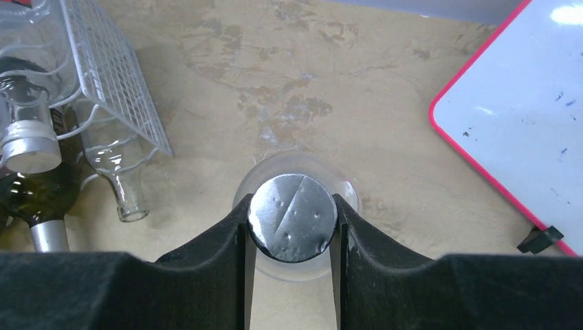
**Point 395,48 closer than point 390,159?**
nope

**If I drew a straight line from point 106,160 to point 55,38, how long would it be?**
That's roughly 5.1 inches.

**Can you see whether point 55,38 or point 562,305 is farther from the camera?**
Point 55,38, it's more distant.

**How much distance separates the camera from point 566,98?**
It's about 10.3 inches away.

